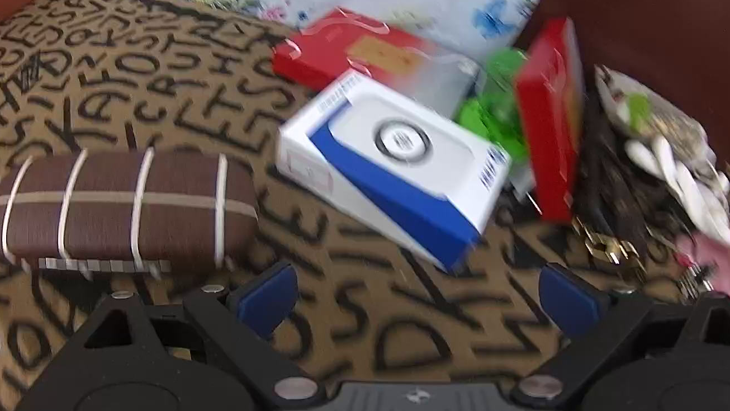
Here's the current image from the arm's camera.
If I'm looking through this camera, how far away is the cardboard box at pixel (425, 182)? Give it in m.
0.215 metres
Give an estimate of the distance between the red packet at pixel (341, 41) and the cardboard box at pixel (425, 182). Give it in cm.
15.0 centimetres
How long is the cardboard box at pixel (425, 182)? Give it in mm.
117 millimetres
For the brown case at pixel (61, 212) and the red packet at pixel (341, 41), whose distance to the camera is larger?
the red packet
